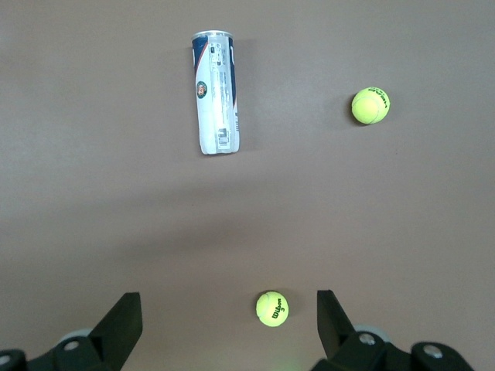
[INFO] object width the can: 0.071m.
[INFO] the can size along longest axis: 0.211m.
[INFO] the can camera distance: 0.514m.
